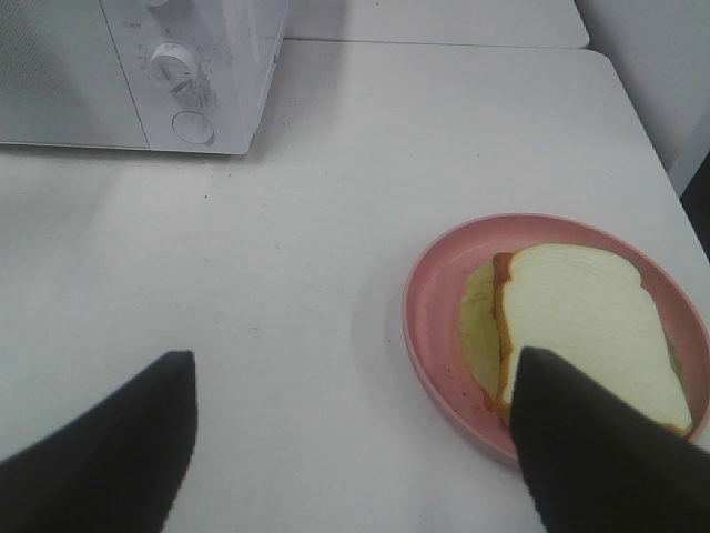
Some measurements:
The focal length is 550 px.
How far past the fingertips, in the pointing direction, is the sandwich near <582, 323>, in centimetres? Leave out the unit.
20.7
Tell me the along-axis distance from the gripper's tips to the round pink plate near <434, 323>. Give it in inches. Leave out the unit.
9.8
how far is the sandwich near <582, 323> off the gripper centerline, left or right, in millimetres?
148 right
